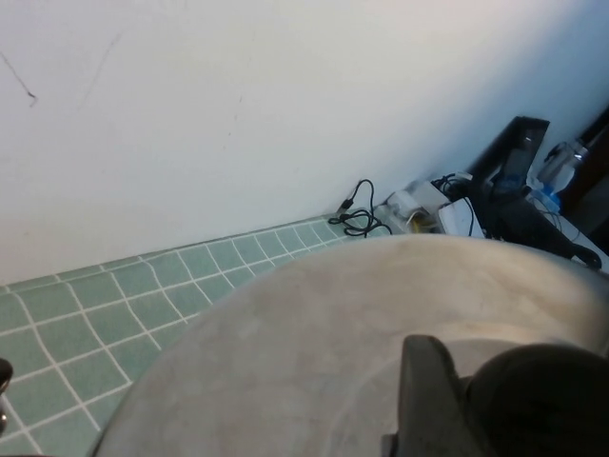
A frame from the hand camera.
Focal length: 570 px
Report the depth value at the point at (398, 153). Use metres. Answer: 0.834
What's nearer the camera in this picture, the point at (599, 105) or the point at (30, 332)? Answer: point at (30, 332)
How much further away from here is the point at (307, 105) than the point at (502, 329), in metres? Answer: 0.362
